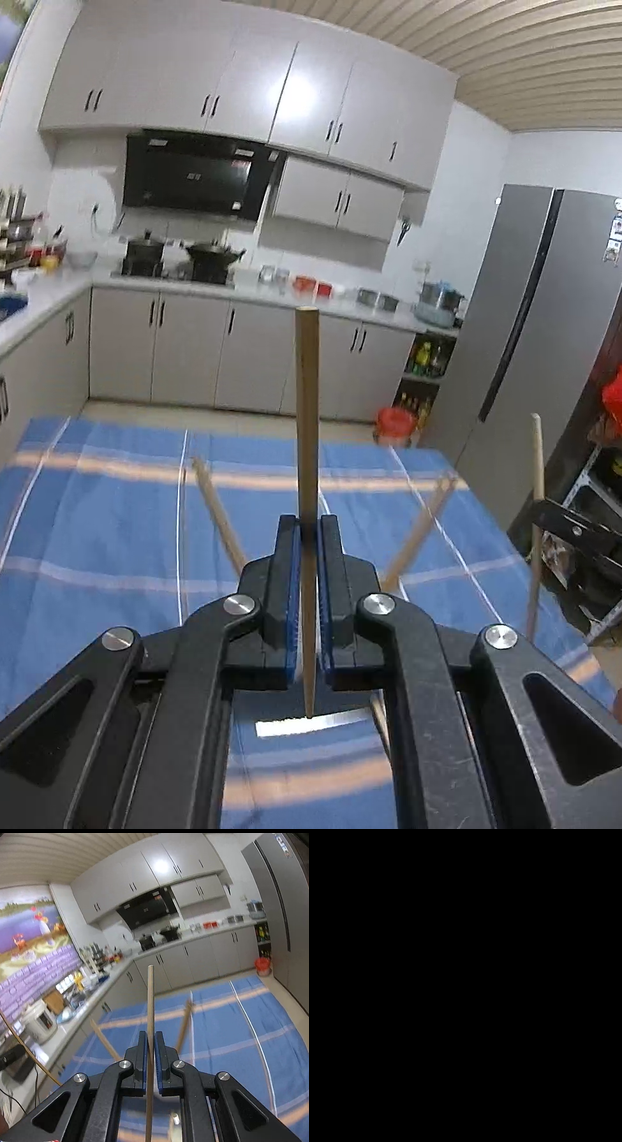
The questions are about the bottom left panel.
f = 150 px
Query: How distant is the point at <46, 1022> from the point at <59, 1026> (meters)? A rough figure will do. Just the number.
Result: 0.17
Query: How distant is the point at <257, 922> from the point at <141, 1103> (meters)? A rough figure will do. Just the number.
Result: 2.44
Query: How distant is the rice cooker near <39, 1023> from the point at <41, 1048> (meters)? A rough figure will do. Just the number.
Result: 0.19
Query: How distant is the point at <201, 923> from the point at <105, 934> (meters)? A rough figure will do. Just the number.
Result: 1.80
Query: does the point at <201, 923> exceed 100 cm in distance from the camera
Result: Yes
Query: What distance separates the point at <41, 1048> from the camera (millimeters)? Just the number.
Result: 762
